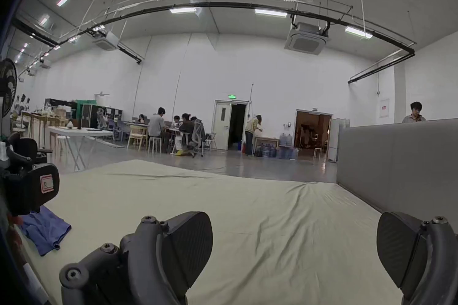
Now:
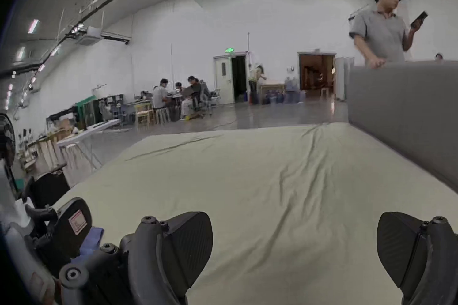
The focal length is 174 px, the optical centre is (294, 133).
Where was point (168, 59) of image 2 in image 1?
[172, 91]
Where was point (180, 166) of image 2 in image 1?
[162, 196]
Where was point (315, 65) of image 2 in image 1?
[312, 124]
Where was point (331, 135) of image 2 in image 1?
[318, 193]
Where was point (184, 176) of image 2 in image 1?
[163, 206]
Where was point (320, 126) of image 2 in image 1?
[307, 183]
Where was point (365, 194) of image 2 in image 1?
[345, 253]
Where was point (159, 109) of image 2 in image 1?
[153, 137]
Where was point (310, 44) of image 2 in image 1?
[309, 103]
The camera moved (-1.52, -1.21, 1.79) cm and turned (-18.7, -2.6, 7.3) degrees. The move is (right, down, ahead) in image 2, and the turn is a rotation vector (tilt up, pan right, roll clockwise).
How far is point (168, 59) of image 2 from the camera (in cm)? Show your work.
Same point in image 1: (172, 91)
Lens distortion: too large to triangulate
Depth by eye ≈ 590.0 cm
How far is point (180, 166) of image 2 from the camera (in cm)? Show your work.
Same point in image 1: (162, 196)
Lens distortion: too large to triangulate
Depth by eye ≈ 79.5 cm
